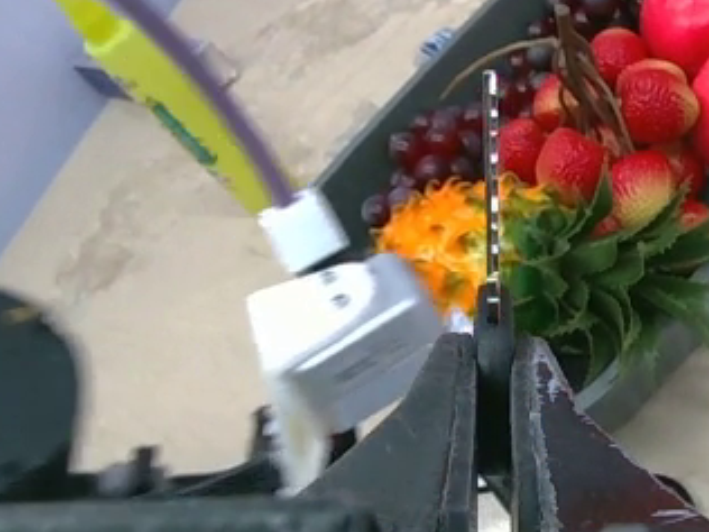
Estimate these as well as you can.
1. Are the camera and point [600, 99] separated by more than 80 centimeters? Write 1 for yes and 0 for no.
0
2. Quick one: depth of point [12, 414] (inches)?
7.7 inches.
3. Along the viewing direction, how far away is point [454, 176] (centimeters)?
49.6 centimeters.
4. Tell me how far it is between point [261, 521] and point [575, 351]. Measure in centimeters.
38.0 centimeters.
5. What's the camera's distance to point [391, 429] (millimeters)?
101 millimeters.
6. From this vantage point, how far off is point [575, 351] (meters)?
0.399 meters.
